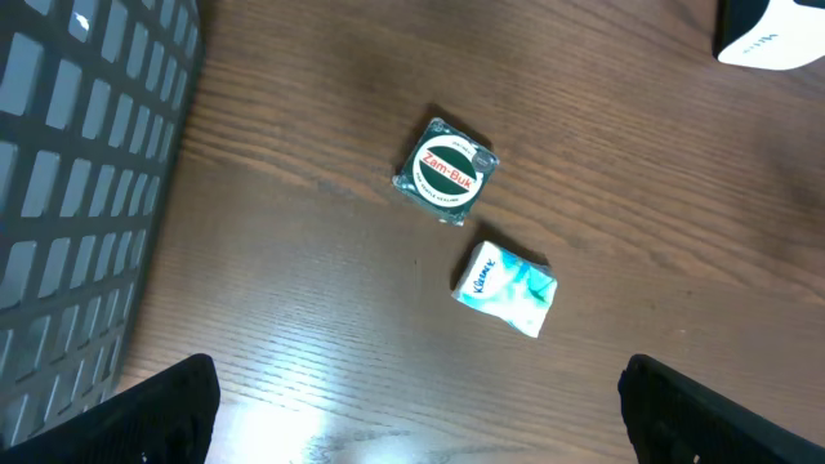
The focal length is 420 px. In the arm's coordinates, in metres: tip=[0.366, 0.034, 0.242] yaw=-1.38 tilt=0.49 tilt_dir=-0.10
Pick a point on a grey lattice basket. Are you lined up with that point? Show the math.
Grey lattice basket: at (98, 56)
Going straight down, the gripper lands at: (367, 278)
Offset right in the image ≈ -0.120 m
Offset up in the image ≈ 0.110 m
Image right, in the arm's axes = (cos(yaw), sin(yaw)) = (cos(-1.38), sin(-1.38)) = (0.190, -0.982)
Image up, in the arm's axes = (-sin(yaw), cos(yaw)) = (0.982, 0.190)
Move = offset right × image right + offset up × image up = -0.120 × (0.190, -0.982) + 0.110 × (0.982, 0.190) = (0.085, 0.139) m
Target = tip + move = (0.366, 0.034) + (0.085, 0.139) = (0.451, 0.173) m
Length of the move = √(0.085² + 0.139²) = 0.163 m
Lined up (within 0.02 m)? 0.163 ≥ 0.02, so no
